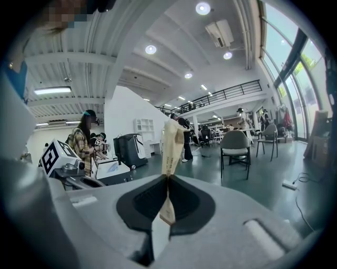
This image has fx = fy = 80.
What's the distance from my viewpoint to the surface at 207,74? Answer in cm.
504 centimeters
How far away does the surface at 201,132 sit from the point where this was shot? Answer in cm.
419 centimeters
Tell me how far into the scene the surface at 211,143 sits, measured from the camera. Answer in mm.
4723 millimeters
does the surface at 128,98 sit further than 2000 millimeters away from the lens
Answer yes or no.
Yes
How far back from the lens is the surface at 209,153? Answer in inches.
110 inches
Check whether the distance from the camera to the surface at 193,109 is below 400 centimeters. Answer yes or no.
No
